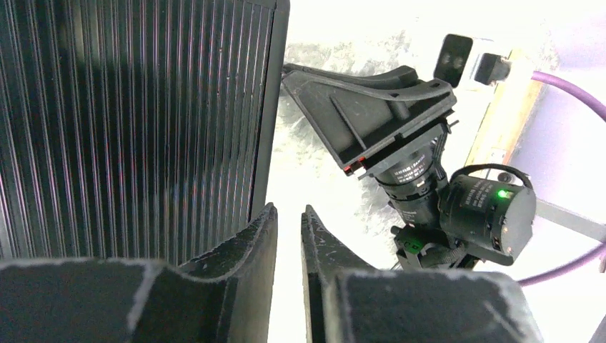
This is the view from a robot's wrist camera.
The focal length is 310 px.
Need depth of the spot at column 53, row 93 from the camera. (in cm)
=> ~11.6 centimeters
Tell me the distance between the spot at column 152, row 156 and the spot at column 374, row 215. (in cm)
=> ~34.1 centimeters
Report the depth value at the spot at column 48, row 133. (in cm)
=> ~11.9 centimeters
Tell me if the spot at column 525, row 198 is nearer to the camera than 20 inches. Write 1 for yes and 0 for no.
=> 1
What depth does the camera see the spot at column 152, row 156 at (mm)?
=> ~148 millimeters
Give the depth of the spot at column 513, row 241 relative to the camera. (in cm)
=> ~23.8 centimeters
